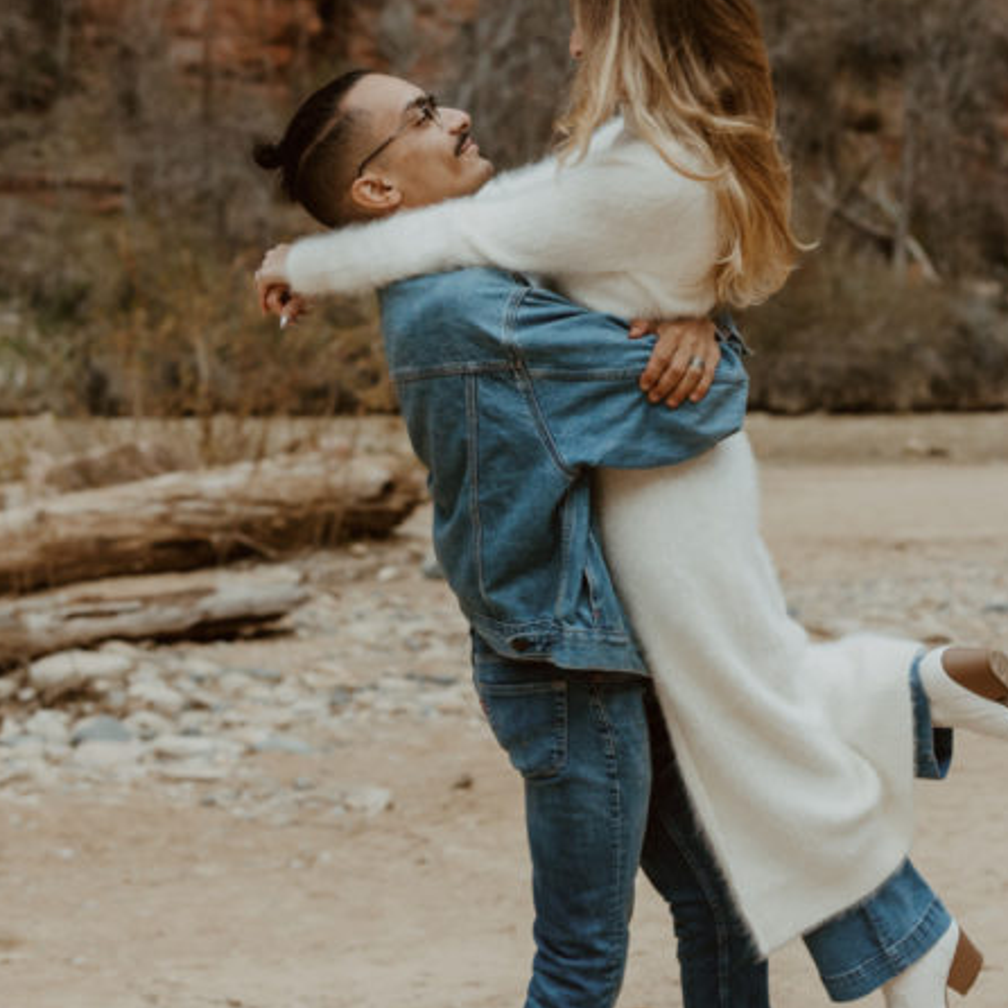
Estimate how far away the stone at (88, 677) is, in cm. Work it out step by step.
Opposite edges: (26, 683), (138, 663)
Physical size: about 36.1 cm
Size in the image = sqrt((138 - 26)^2 + (683 - 663)^2) = 114 px
Focal length: about 2060 px
Depth = focal length * physical size / size in the image = 2060 * 36.1 / 114 = 652.3 cm
